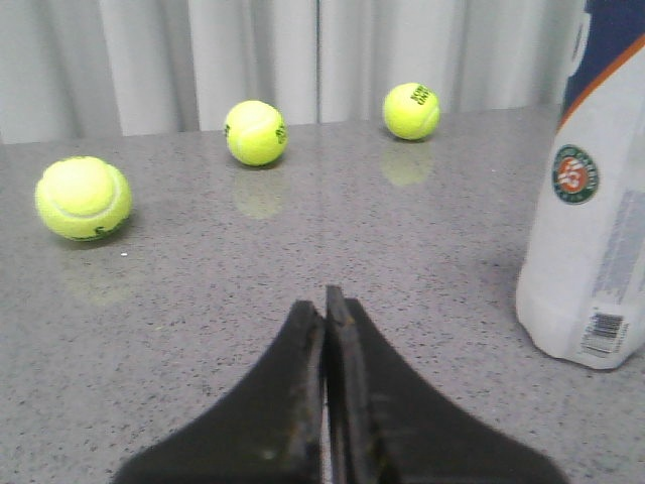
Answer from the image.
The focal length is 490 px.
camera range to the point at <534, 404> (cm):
26.3
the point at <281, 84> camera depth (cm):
65.4
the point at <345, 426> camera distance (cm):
8.9
